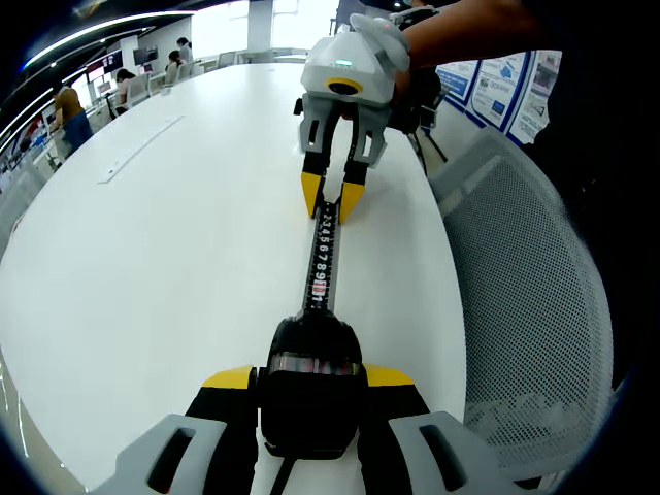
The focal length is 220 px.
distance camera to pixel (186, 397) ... 0.125 metres.
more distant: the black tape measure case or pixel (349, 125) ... Pixel (349, 125).
